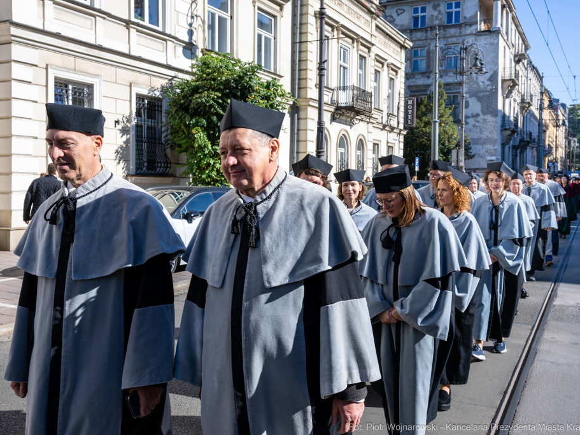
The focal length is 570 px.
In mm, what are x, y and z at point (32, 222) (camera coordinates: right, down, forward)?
(-1215, 24, 2688)

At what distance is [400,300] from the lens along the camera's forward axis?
11.8ft

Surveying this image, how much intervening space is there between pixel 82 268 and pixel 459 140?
141ft

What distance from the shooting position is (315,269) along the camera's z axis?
2.20 meters

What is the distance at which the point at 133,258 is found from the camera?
7.78 ft

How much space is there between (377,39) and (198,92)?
17.5 meters

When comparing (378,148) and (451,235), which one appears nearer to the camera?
(451,235)

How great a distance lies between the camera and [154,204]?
2.52 meters

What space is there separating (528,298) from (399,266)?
6051 mm

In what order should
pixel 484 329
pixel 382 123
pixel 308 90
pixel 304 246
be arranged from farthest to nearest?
pixel 382 123 > pixel 308 90 > pixel 484 329 > pixel 304 246

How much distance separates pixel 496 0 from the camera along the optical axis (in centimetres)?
4489

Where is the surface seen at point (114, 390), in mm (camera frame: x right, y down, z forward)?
(-740, 729, 2400)

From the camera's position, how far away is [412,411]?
3592 mm

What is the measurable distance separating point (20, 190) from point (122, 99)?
3778mm

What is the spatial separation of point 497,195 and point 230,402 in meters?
5.05

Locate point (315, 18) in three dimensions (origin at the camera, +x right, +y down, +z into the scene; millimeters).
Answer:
(1028, -8060, 23137)

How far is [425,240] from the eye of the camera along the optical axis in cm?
371

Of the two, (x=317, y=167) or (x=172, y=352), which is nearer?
(x=172, y=352)

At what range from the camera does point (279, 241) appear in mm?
2242

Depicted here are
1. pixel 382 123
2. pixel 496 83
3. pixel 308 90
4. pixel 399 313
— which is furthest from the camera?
pixel 496 83

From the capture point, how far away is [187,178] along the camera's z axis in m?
16.8

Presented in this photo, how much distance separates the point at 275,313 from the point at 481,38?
48304 millimetres

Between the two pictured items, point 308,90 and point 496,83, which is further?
point 496,83
